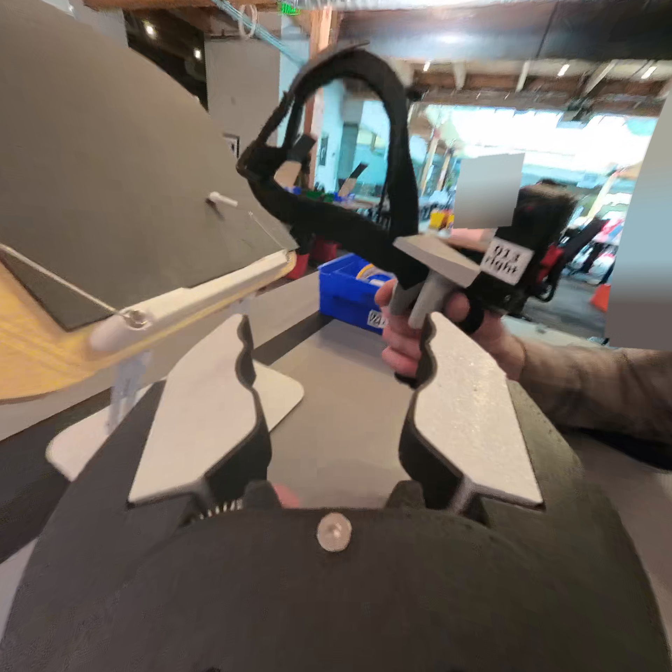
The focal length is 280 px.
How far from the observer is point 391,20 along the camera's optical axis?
340.6cm

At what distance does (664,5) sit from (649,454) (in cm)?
456.6

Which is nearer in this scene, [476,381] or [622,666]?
[622,666]

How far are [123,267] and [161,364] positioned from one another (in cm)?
25.8

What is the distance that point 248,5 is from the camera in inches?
160.32

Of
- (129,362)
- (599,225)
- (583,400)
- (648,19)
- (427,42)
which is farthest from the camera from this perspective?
(427,42)

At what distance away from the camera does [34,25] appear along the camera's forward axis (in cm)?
22.8

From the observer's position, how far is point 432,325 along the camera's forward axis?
112 mm

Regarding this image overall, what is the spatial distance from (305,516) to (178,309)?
0.549 ft

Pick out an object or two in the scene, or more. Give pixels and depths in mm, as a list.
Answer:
- white plate [280,392]: 377 mm
- grey table [345,418]: 361 mm
- blue bin [345,287]: 551 mm
- strap [401,174]: 138 mm

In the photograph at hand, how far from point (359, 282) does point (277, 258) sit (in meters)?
0.258

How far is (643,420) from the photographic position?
1.084 ft

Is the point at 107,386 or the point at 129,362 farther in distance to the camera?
the point at 107,386

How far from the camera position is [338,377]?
0.431 metres

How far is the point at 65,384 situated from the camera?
0.139 metres

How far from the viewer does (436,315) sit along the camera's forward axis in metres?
0.119

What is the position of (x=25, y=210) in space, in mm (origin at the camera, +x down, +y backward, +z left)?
(-68, -153, 168)

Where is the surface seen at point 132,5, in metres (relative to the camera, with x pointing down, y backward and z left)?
(-5.164, -4.404, 3.185)
